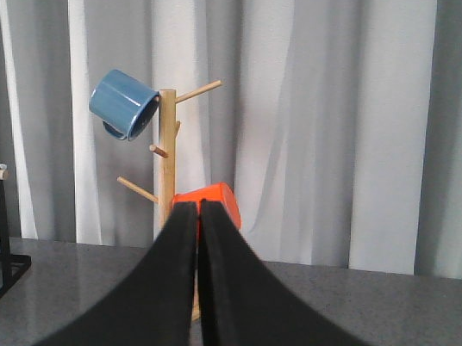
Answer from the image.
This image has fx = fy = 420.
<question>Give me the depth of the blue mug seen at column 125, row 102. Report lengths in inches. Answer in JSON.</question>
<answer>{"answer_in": 21.2}</answer>
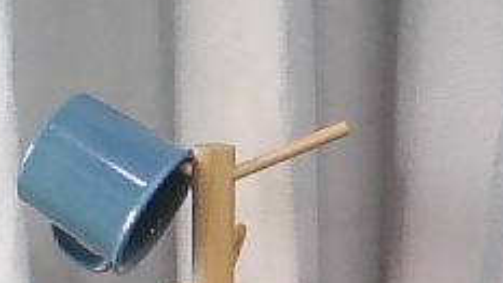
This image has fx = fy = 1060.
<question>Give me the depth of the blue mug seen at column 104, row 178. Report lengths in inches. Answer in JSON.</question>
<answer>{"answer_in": 21.2}</answer>
